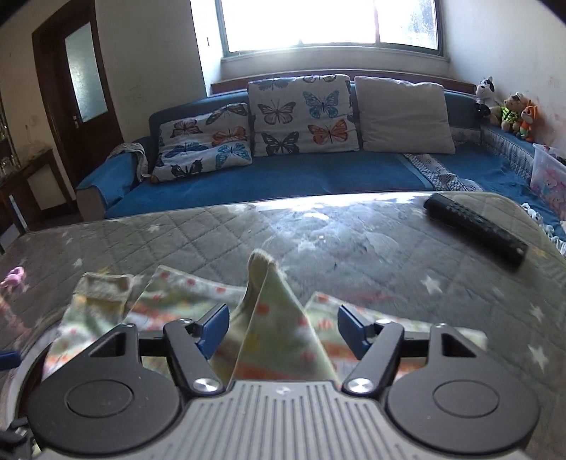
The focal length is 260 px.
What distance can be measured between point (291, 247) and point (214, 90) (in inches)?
73.53

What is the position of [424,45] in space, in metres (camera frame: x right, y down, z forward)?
(1.358, -1.921, 1.699)

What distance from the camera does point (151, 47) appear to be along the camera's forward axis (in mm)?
1282

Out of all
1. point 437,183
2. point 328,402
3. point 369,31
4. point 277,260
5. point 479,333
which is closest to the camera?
point 328,402

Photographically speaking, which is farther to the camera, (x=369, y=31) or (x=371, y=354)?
(x=369, y=31)

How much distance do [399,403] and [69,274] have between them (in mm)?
452

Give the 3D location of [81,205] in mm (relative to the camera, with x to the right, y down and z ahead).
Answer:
(-1121, -222, 1131)

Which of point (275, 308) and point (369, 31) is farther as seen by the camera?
point (369, 31)

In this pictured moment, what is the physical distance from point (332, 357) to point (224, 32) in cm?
262.8

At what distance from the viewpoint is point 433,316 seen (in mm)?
205

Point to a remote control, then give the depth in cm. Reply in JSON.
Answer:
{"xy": [475, 228], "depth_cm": 26.9}

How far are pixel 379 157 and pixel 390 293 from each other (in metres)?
1.278

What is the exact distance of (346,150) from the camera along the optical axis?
142.2cm

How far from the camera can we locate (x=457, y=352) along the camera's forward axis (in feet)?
0.219

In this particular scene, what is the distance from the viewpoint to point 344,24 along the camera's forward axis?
5.610 ft

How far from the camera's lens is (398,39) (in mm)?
1713

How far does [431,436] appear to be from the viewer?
0.115ft

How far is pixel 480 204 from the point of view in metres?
0.323
